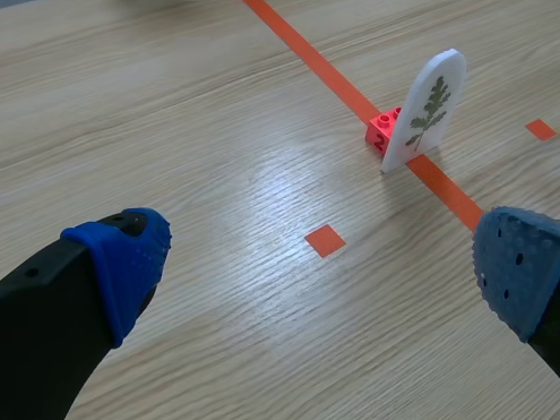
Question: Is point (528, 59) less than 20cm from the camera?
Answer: No

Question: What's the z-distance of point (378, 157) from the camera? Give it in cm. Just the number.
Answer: 32.3

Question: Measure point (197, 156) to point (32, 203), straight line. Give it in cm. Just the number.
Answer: 11.2

